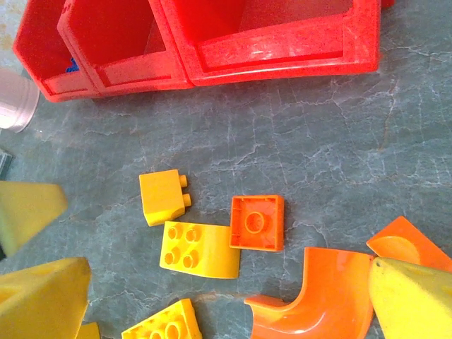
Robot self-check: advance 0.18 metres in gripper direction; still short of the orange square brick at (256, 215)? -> no
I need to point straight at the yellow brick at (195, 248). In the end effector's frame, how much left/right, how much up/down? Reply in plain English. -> The alignment correction needed for the yellow brick at (195, 248) in the tool frame is 0.022 metres to the left and 0.051 metres down.
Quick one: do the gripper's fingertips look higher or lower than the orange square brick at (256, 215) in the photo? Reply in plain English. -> In the photo, the gripper's fingertips appear lower than the orange square brick at (256, 215).
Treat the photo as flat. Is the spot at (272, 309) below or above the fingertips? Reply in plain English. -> The spot at (272, 309) appears below the fingertips in the photo.
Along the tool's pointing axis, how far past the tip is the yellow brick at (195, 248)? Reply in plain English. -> That'd be 0.067 metres.
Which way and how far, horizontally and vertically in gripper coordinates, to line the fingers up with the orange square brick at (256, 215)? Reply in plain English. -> You'd move 0.017 metres to the right and 0.028 metres down.
